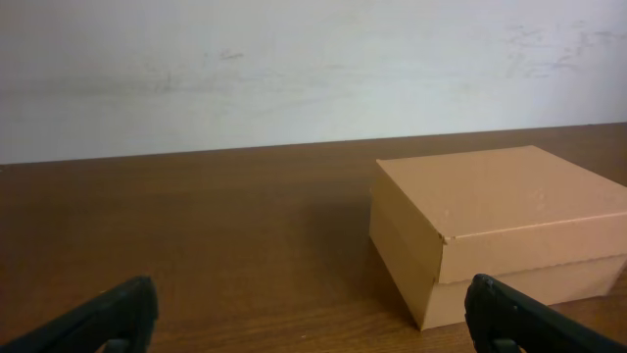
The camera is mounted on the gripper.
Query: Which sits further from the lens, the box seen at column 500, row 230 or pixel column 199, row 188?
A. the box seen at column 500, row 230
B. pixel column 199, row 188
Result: B
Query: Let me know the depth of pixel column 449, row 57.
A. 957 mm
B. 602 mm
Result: B
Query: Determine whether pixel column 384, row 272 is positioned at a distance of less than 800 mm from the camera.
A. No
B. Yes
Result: B
